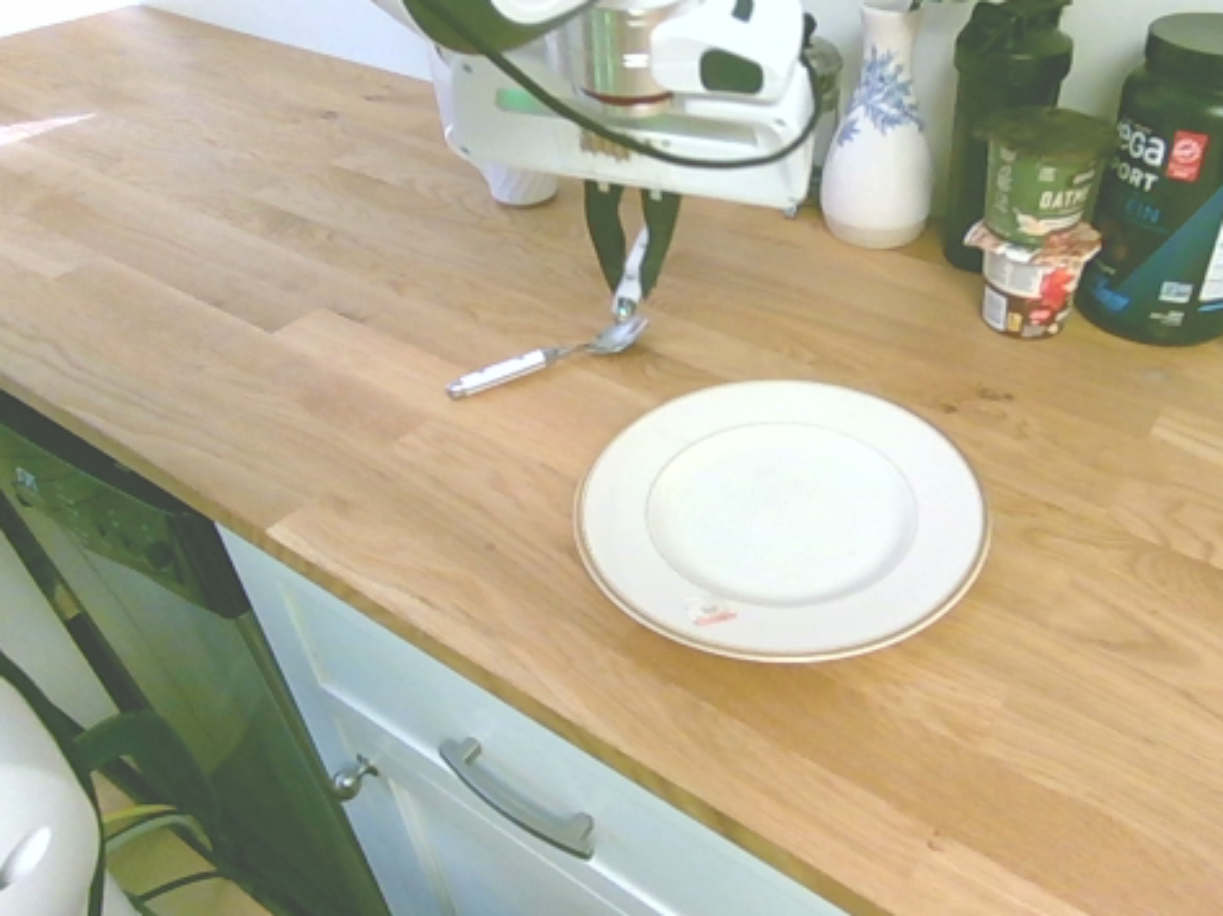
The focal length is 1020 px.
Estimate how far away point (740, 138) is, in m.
0.532
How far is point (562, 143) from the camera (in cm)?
55.2
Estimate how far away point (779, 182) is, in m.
0.545
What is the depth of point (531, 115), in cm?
54.1
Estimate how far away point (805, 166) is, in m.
0.535
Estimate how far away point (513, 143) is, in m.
0.558
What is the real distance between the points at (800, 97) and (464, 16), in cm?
19.4
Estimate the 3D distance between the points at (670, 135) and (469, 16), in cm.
16.9
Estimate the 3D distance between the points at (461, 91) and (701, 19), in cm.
14.2
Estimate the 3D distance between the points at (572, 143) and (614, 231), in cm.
6.7
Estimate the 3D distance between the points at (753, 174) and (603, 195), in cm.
9.4
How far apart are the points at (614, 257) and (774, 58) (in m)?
0.180
